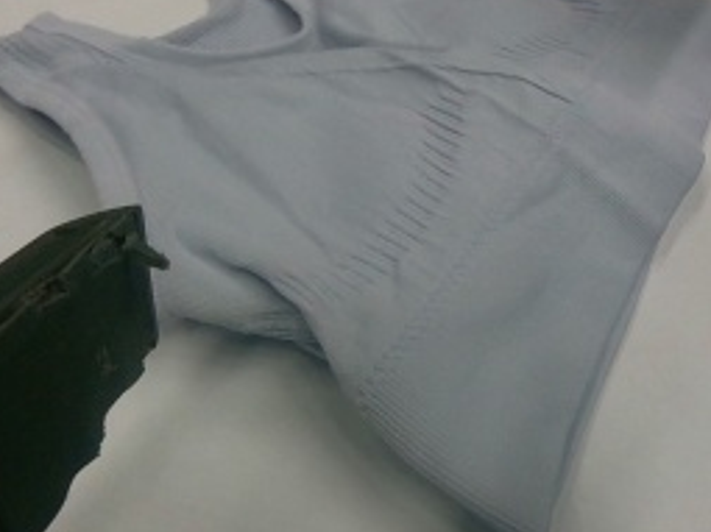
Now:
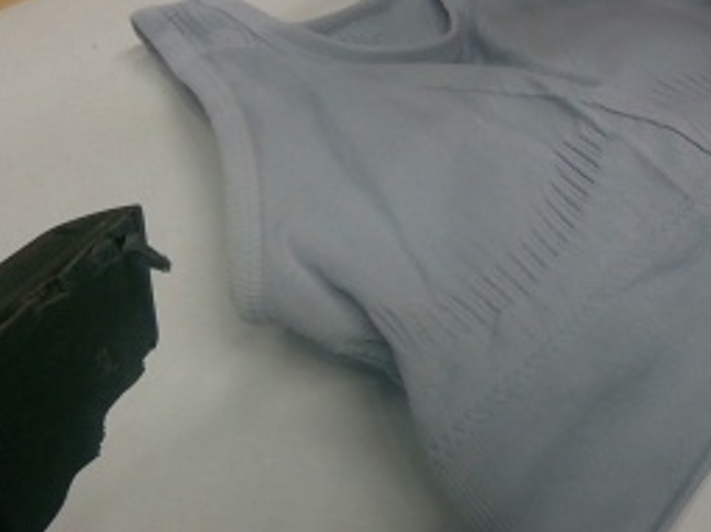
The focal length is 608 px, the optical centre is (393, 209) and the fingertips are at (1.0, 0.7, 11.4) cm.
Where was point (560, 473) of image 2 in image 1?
[482, 392]
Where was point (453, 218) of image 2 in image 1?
[336, 187]
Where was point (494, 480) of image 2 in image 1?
[423, 409]
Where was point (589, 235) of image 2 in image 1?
[466, 180]
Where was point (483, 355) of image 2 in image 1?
[390, 300]
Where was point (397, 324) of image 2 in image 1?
[301, 286]
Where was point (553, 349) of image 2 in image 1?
[453, 283]
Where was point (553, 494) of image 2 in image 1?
[479, 412]
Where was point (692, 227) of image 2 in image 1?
[553, 159]
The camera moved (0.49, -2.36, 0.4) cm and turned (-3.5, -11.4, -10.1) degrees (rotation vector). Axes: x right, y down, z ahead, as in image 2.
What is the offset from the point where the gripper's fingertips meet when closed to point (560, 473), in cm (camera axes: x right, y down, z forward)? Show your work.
Same point in image 1: (482, 392)
Lens distortion: small
Without the rotation = (482, 392) rotated by (3.5, 11.4, 10.1) degrees = (576, 383)
Parallax in y = 383 - 473 = -90 px
Pixels from centre = 383 - 209 = 174 px
Depth = (focal length · move down - pixels from centre · move ahead) / parallax = (608 · (-2.36) - 174 · 0.4) / (-90) = (-1434.88 - 69.6) / (-90) = -1504.48 / (-90) = 16.7 cm
Right of the camera = (x - centre x) · depth / focal length = (560 - 393) · 16.7 / 608 = 4.6 cm
Down from the camera = (y - centre y) · depth / focal length = (473 - 209) · 16.7 / 608 = 7.3 cm
From the fingertips = (right, down, depth) - fingertips = (4.6, 7.3, 16.7) - (1.0, 0.7, 11.4) = (3.6, 6.6, 5.3) cm
Between the fingers? no
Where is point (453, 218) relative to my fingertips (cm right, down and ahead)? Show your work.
Same point in image 1: (336, 187)
Lens distortion: small
Without the rotation = (336, 187) rotated by (3.5, 11.4, 10.1) degrees = (465, 151)
Parallax in y = 151 - 218 = -67 px
Pixels from centre = 151 - 209 = -58 px
Depth = (focal length · move down - pixels from centre · move ahead) / parallax = (608 · (-2.36) - (-58) · 0.4) / (-67) = (-1434.88 - (-23.2)) / (-67) = -1411.68 / (-67) = 21.1 cm
Right of the camera = (x - centre x) · depth / focal length = (453 - 393) · 21.1 / 608 = 2.1 cm
Down from the camera = (y - centre y) · depth / focal length = (218 - 209) · 21.1 / 608 = 0.3 cm
From the fingertips = (right, down, depth) - fingertips = (2.1, 0.3, 21.1) - (1.0, 0.7, 11.4) = (1.1, -0.4, 9.7) cm
Between the fingers? no
